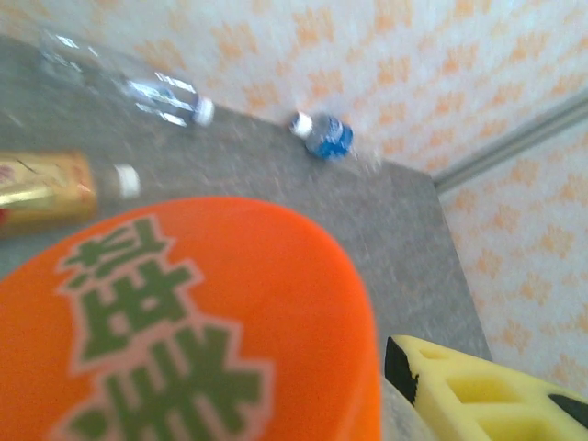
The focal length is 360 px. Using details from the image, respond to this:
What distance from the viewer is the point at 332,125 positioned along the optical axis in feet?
1.77

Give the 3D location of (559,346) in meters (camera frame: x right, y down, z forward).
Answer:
(0.450, 0.209, 0.596)

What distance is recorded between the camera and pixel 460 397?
0.229ft

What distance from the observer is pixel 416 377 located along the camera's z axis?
0.226 feet

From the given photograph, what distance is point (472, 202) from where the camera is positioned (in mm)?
764

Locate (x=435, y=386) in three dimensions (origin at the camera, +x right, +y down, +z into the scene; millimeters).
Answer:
(27, 30, 66)

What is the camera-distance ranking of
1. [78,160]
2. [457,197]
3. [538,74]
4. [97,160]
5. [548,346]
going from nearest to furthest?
[78,160] → [97,160] → [538,74] → [548,346] → [457,197]

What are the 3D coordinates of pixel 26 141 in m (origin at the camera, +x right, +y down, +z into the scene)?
(-0.252, -0.077, 0.343)

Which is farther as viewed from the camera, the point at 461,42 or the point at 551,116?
the point at 551,116

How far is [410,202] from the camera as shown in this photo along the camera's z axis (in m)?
0.70

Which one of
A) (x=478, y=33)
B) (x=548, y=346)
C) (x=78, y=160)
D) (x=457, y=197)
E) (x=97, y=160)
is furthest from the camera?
(x=457, y=197)

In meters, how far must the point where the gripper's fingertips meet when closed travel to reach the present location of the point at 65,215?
0.28

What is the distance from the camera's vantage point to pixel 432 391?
0.209 ft

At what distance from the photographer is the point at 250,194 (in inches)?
18.75

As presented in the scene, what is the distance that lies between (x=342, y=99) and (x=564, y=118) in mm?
408

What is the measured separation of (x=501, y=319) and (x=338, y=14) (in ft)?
1.99

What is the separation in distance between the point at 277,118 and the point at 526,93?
1.355ft

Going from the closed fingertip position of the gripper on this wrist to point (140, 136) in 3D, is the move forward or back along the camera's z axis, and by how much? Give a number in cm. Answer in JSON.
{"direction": "forward", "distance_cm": 32.3}

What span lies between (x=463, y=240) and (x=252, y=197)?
0.52m

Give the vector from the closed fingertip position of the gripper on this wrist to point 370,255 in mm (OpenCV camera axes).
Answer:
(126, 19, 474)

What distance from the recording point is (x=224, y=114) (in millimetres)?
509

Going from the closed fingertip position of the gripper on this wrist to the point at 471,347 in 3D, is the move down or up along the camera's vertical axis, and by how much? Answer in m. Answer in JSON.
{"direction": "down", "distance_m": 0.185}

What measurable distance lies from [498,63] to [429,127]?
0.14m

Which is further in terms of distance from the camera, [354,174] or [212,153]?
[354,174]

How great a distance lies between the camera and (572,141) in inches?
24.67

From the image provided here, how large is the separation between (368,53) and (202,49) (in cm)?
21.4

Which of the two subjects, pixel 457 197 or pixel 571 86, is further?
pixel 457 197
